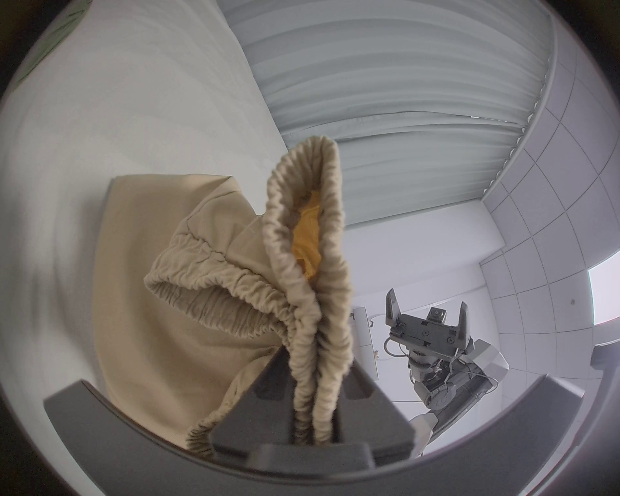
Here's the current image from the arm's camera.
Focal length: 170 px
1. For this image, determine the depth of the spot at [411, 304]. Answer in feet.
7.3 ft
2. Find the real distance, not the image one, between the spot at [390, 259] and the spot at [454, 295]. Answer in feet.
4.5 ft
3. How far away does the spot at [390, 259] sit from the point where this was shot? Answer in feet.
6.5 ft
4. Compute the depth of the spot at [393, 163] in camera coordinates. Answer in feet.
4.2 ft
5. Guess how far the spot at [454, 295] is from the lens. Answer in feet.
6.8 ft
6. Depth difference? the spot at [367, 308] vs. the spot at [210, 109]. Answer in feet.
6.4 ft
7. Depth to the spot at [384, 166], please. Answer in feet.
4.3 ft
8. Measure the straight-line distance from the spot at [411, 304] to the spot at [210, 109]. Answer in feet.
9.4 ft
